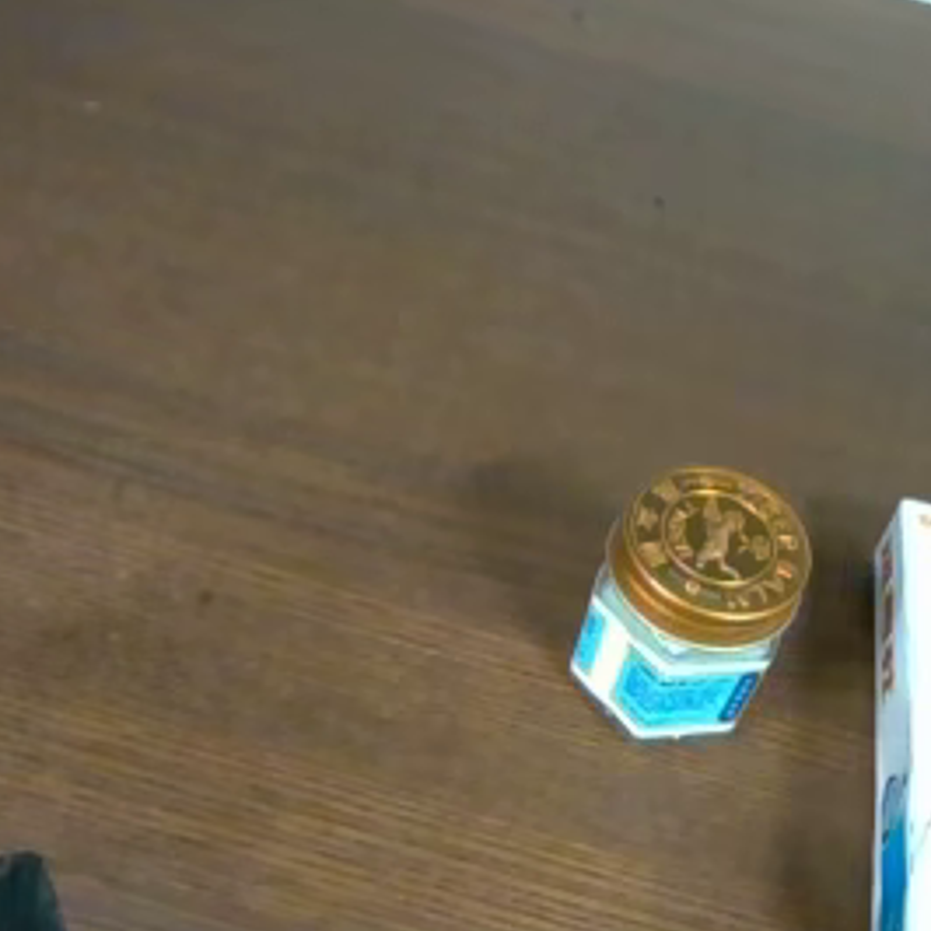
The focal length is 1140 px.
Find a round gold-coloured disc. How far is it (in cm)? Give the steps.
Location: (712, 540)
Opposite edges: (629, 515), (801, 601)
Size in pixels = √((801 − 629)² + (601 − 515)²) = 192 px
True size ≈ 3.8 cm
Depth = focal length × true size / size in pixels = 1140 × 3.8 / 192 = 22.6 cm
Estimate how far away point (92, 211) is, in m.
0.330
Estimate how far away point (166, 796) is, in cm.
22.2
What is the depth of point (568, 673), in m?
0.260
